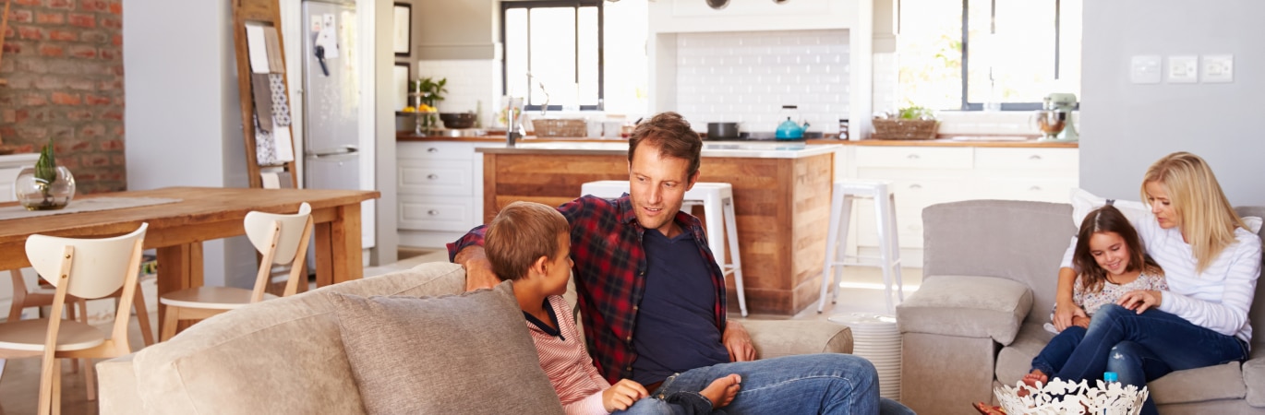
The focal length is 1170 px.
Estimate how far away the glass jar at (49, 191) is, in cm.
372.2
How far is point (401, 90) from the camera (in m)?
8.758
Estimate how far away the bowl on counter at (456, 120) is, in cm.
878.1
